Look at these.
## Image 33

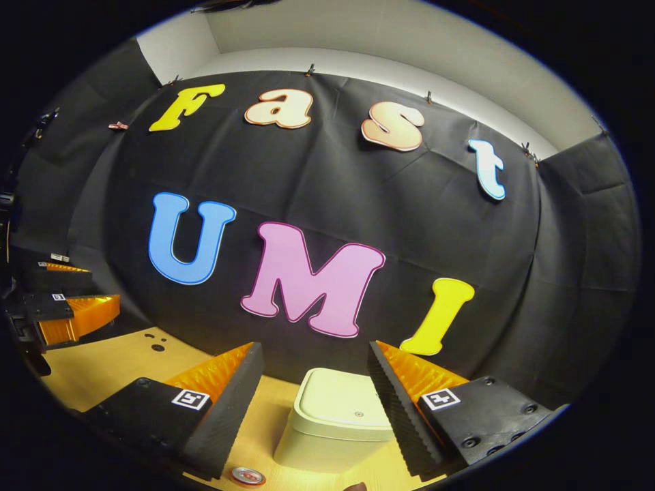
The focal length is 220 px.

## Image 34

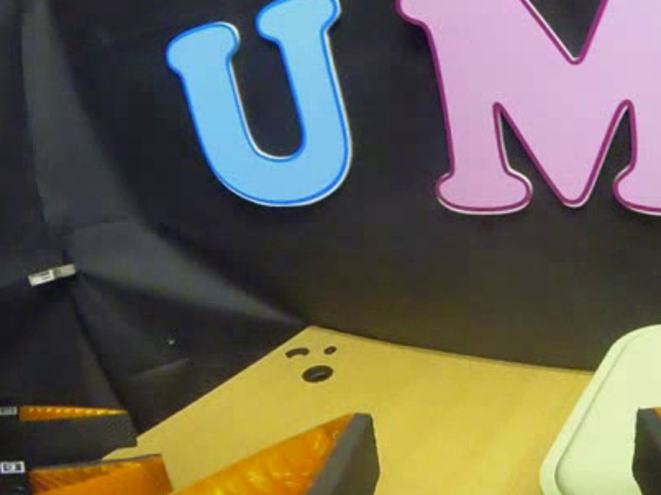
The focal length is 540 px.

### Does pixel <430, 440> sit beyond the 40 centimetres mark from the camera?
yes

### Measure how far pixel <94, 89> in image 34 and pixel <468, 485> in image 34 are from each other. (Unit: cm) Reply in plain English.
About 83.4 centimetres, straight-line.

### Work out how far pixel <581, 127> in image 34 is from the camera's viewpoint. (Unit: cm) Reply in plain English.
That's 44.8 centimetres.

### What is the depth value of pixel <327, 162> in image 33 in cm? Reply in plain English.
58.9 centimetres, roughly.

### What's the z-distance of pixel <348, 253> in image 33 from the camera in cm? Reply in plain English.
Somewhere near 57.6 centimetres.

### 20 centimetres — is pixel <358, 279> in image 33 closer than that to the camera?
no

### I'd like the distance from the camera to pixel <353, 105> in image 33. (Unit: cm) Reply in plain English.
Its depth is about 60.9 centimetres.

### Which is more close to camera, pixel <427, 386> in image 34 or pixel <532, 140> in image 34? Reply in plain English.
Pixel <532, 140> in image 34 is in front.

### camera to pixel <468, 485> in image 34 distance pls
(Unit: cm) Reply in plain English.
It's about 54.3 centimetres away.

